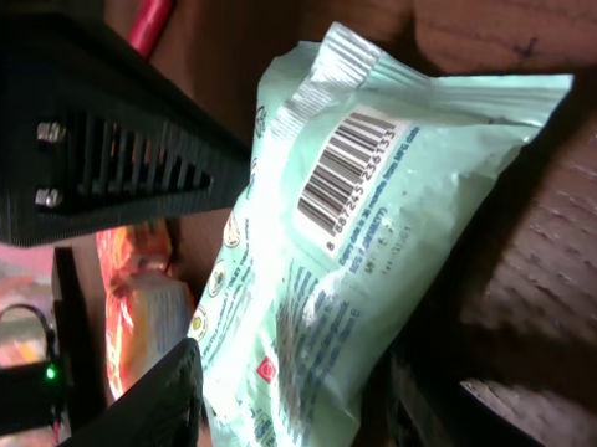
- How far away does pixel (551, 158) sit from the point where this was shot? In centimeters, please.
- I'd say 6.9 centimeters.
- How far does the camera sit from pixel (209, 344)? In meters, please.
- That's 0.127 meters.
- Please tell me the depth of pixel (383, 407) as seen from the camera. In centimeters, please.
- It's about 9.9 centimeters away.
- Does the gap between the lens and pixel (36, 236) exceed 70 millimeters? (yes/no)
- Yes
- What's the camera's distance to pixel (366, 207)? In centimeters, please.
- It's 8.0 centimeters away.
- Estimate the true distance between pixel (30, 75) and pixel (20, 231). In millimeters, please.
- They're about 50 millimeters apart.
